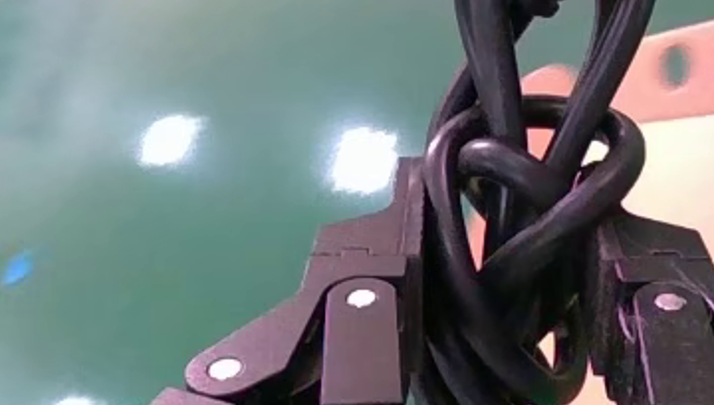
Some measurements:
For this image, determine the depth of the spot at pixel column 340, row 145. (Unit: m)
0.643 m
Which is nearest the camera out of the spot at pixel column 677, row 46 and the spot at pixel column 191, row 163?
the spot at pixel column 677, row 46
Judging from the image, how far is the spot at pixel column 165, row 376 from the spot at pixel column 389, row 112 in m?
0.279 m
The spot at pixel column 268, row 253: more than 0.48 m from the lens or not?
yes
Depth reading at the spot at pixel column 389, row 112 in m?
0.617 m
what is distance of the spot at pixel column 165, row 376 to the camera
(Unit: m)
0.703 m
